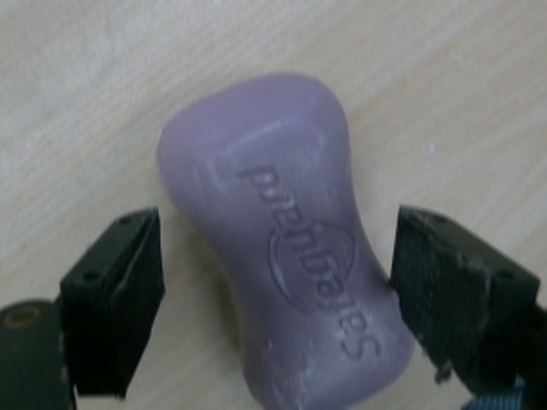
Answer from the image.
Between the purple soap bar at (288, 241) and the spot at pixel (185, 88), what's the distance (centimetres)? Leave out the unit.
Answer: 5.6
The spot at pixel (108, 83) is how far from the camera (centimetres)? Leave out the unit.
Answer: 11.3
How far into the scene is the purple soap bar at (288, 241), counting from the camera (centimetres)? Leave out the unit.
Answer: 10.4
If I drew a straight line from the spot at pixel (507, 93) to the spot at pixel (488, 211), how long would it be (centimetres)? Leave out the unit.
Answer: 4.2
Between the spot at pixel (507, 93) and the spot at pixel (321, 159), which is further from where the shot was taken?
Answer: spot at pixel (507, 93)
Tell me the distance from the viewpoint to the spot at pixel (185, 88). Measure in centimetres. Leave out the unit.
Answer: 11.8
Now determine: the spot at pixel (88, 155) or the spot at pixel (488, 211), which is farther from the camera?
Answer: spot at pixel (488, 211)
